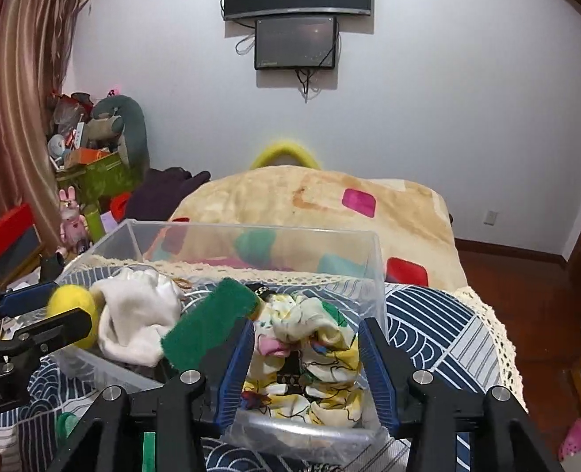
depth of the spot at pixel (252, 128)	1.405 m
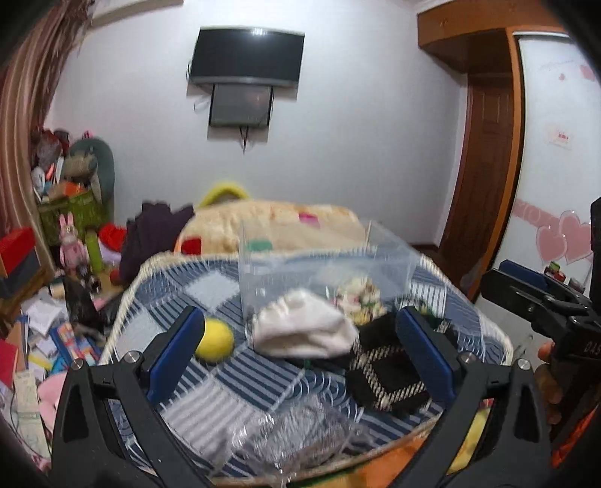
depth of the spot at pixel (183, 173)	1.396 m
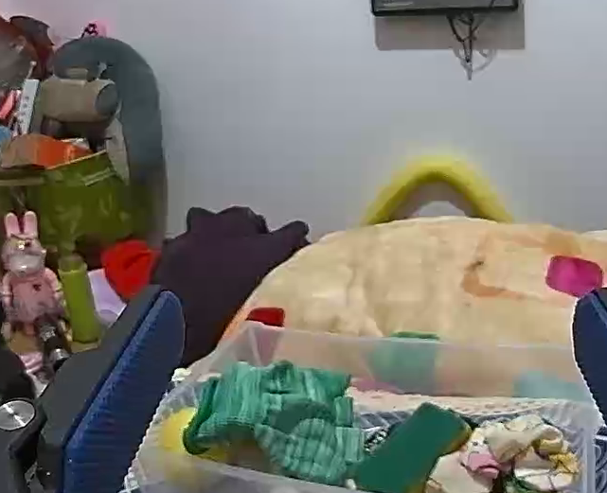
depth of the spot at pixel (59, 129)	1.828 m
